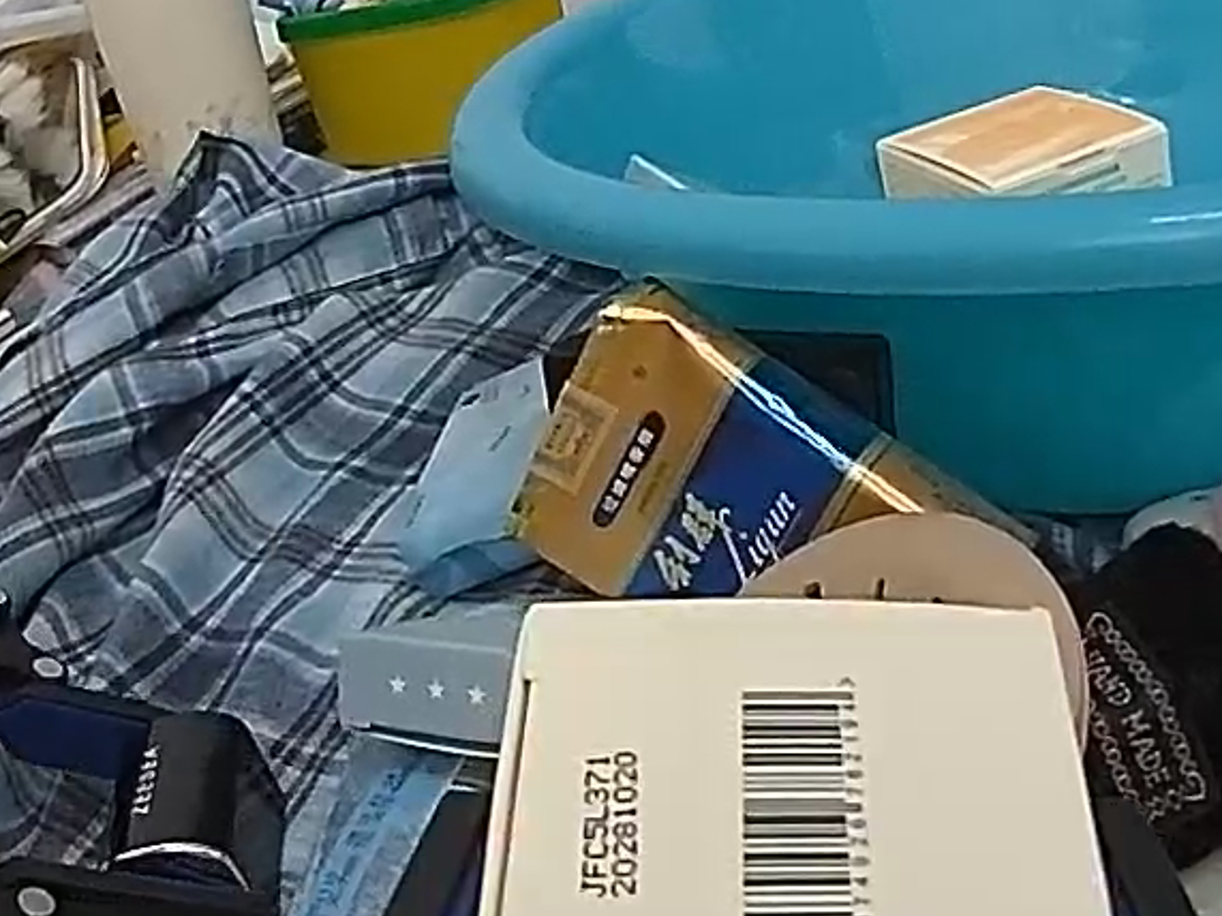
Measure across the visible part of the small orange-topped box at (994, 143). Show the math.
Actual size: about 8.0 cm
Opposite edges: (875, 151), (1164, 134)
Apparent size = sqrt((1164 - 875)^2 + (151 - 134)^2) = 289 px
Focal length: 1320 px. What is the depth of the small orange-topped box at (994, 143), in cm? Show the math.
Depth = focal length * actual size / apparent size = 1320 * 8.0 / 289 = 36.5 cm
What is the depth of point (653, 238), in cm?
23.4
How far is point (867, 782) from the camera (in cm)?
10.8
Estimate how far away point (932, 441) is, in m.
0.269
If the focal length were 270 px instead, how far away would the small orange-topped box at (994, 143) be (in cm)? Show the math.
Depth = focal length * actual size / apparent size = 270 * 8.0 / 289 = 7.5 cm
